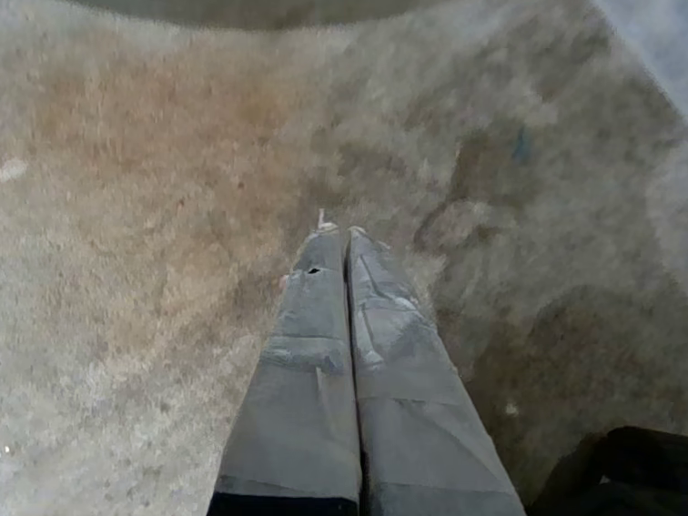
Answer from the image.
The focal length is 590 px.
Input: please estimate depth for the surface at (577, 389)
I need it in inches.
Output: 22.6
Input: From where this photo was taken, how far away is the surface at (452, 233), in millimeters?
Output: 549
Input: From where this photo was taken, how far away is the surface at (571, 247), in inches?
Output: 22.1
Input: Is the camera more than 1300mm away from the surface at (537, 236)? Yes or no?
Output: no
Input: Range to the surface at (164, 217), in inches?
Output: 20.4
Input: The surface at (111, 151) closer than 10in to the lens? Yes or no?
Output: no
